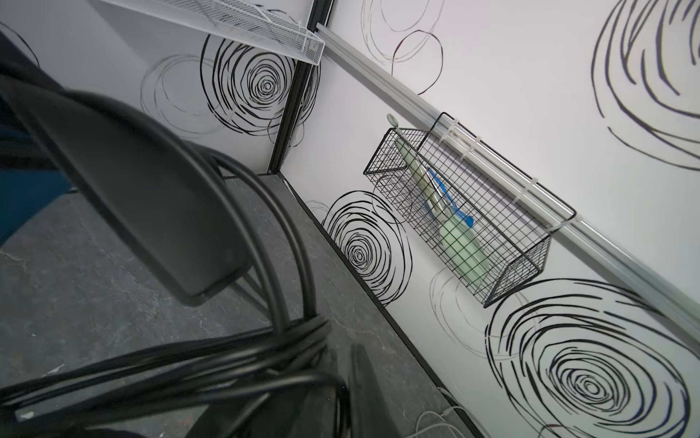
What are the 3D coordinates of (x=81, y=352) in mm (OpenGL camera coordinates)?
(-375, -182, -350)

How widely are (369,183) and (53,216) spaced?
651 mm

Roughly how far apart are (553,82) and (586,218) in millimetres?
202

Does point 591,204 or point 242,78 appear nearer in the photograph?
point 591,204

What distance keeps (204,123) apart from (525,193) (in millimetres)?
733

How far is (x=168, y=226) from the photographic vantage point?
0.248ft

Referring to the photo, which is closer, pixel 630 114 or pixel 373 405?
pixel 373 405

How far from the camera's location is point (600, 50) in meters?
0.337

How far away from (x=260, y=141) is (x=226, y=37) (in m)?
0.350

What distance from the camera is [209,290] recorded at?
0.258 ft

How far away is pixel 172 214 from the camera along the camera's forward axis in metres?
0.078

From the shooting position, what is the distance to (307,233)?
71.1cm

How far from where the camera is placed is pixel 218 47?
1.811ft

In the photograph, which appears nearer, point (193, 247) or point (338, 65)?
point (193, 247)

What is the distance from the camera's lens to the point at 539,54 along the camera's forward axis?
381 millimetres

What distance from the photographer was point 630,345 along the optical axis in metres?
0.373

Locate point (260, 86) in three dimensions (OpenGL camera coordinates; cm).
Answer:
(-22.4, 33.9, -67.4)
